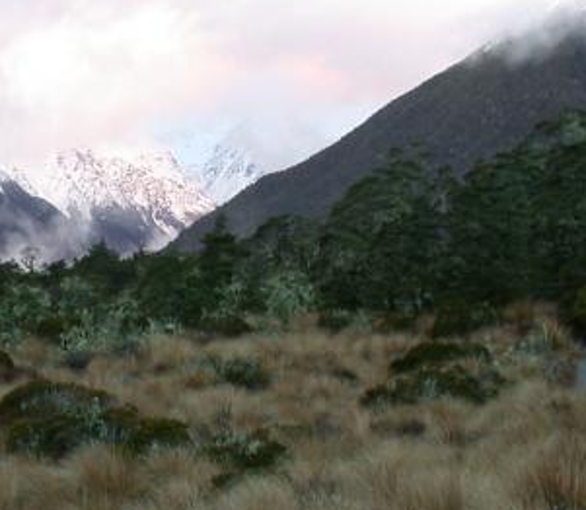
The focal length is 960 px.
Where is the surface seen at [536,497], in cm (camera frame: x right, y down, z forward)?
(124, 127, 518)

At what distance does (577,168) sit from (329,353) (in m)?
9.24

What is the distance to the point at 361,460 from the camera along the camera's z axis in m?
6.95

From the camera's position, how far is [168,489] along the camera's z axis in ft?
21.2

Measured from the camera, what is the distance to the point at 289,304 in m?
21.5

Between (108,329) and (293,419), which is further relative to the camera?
(108,329)

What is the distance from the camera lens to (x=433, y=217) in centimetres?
2380

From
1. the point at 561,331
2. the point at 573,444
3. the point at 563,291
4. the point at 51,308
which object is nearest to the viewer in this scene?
the point at 573,444

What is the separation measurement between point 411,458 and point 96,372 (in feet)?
24.9

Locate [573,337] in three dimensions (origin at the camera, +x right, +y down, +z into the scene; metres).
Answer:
(4.29, 1.32, 15.81)

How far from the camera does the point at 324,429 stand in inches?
361

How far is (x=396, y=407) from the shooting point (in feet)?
32.8

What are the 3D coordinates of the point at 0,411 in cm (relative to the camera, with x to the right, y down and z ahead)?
(-315, 170, 996)

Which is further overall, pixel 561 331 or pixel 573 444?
pixel 561 331

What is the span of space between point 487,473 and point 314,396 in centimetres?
587

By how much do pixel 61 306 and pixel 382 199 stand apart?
974 centimetres

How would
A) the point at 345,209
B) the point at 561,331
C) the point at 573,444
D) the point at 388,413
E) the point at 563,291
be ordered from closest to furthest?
1. the point at 573,444
2. the point at 388,413
3. the point at 561,331
4. the point at 563,291
5. the point at 345,209

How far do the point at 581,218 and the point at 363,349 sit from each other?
7.47 metres

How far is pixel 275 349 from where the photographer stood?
51.1ft

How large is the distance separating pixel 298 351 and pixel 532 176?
1181 centimetres

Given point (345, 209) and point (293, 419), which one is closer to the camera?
point (293, 419)

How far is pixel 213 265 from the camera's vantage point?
26741 millimetres

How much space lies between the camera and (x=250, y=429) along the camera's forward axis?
31.7ft
